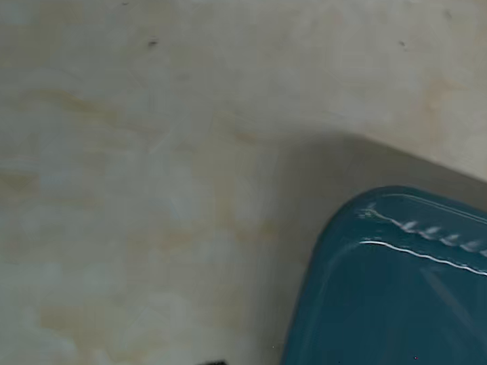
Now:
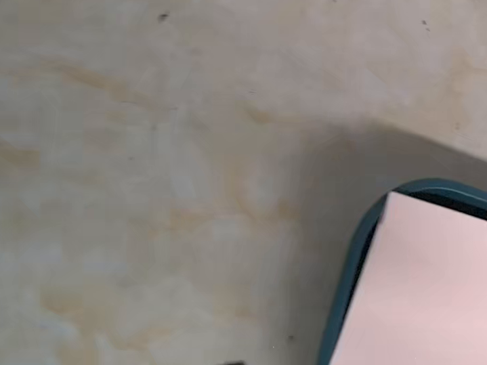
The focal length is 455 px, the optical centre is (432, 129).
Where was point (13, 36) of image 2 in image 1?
[7, 66]
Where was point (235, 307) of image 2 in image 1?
[225, 319]
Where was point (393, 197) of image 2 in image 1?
moved
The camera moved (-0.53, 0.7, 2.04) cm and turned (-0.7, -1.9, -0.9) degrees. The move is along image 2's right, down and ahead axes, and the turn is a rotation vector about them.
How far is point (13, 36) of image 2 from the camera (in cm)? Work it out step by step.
In image 1: (7, 66)
Lens distortion: small, but non-square pixels can throw off triangulation
Depth: about 25.6 cm
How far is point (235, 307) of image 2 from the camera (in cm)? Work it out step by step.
In image 1: (225, 319)
Lens distortion: small, but non-square pixels can throw off triangulation
Depth: about 24.5 cm
